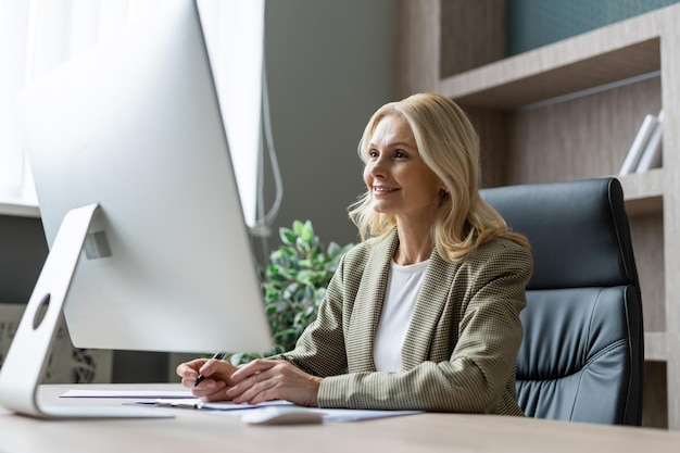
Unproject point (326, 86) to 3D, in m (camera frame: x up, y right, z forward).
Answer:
(0.56, -0.05, 3.54)

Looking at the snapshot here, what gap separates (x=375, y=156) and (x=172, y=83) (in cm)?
82

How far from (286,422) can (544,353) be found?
35.4 inches

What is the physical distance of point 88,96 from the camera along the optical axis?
3.88 feet

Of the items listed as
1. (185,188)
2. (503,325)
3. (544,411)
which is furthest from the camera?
(544,411)

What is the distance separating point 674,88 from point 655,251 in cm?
61

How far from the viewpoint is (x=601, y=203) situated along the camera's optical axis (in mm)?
1727

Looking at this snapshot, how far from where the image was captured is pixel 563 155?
338cm

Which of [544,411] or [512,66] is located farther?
[512,66]

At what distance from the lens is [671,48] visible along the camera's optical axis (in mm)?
2717

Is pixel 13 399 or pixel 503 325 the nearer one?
pixel 13 399

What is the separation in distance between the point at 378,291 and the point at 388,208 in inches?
6.6

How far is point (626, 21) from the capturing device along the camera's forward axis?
286cm

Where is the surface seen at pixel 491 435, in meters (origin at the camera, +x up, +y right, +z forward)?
(-0.23, 0.17, 1.00)

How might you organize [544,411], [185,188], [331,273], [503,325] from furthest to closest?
[331,273] → [544,411] → [503,325] → [185,188]

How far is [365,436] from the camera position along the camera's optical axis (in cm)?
96

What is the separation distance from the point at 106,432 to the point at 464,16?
9.56 feet

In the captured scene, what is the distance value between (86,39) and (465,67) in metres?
1.48

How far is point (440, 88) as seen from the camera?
11.5 feet

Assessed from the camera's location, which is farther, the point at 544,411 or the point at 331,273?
the point at 331,273

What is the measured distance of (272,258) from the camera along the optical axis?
295 cm

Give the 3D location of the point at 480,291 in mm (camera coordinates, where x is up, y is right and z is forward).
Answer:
(-114, 245, 1546)

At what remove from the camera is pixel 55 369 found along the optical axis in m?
2.71
